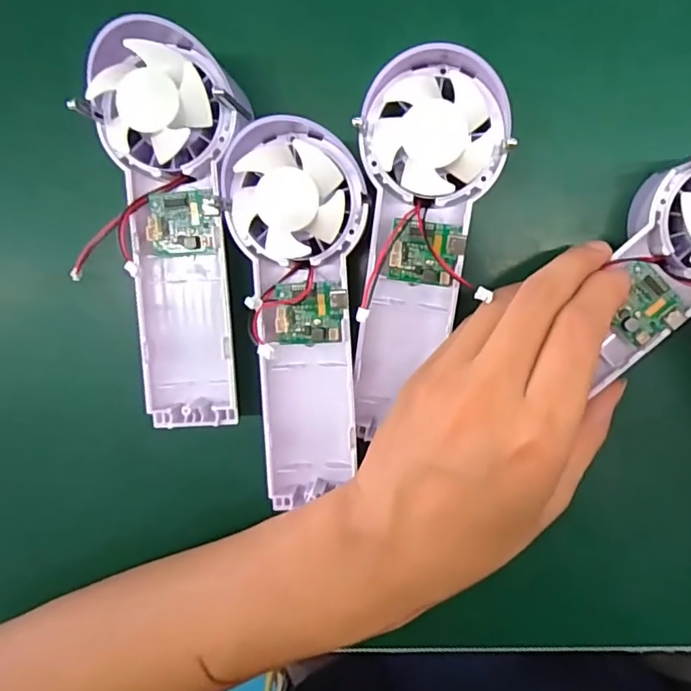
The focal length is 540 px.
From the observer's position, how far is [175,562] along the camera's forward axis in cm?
26.3

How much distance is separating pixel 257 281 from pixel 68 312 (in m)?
0.257

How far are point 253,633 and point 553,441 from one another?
141mm

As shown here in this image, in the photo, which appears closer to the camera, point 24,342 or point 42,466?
point 24,342

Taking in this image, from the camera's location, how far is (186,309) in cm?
26.3

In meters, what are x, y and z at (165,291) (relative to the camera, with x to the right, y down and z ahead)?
(-0.083, -0.026, 0.259)

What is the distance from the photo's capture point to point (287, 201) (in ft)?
0.723

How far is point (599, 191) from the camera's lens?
0.849ft

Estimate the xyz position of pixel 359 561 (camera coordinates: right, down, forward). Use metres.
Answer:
(0.006, 0.084, 0.219)

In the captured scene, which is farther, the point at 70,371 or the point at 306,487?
the point at 70,371

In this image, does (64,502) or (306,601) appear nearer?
(306,601)

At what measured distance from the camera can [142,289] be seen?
25.5 centimetres

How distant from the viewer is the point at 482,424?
0.633 ft

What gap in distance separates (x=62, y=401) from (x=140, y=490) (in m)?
0.185

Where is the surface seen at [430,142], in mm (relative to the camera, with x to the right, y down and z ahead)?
(35, -83, 210)

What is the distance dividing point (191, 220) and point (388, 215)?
8.9 cm

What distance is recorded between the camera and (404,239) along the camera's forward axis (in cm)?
23.6

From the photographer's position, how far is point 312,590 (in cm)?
22.4

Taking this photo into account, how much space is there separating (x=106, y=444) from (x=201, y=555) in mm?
332

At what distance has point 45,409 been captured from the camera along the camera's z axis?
44.4 cm

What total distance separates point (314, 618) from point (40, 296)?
0.960 feet

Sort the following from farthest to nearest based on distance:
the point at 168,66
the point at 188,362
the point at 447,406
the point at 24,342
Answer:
the point at 24,342 → the point at 188,362 → the point at 168,66 → the point at 447,406

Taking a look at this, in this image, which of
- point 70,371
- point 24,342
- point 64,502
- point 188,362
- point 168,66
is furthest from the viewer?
point 64,502
